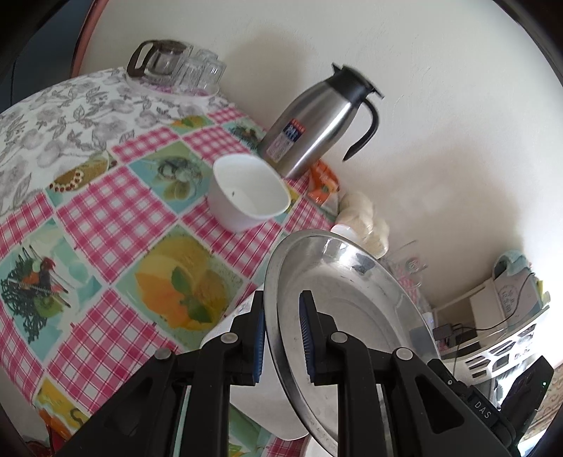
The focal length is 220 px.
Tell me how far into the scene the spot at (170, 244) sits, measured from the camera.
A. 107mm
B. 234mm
B
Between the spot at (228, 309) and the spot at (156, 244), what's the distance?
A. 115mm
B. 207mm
A
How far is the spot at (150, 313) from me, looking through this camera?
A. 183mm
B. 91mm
A
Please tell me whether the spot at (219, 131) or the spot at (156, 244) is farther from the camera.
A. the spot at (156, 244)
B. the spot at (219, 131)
B
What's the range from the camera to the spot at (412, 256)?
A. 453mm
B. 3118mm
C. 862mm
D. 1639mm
A
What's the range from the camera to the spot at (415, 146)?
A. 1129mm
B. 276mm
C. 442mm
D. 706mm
C
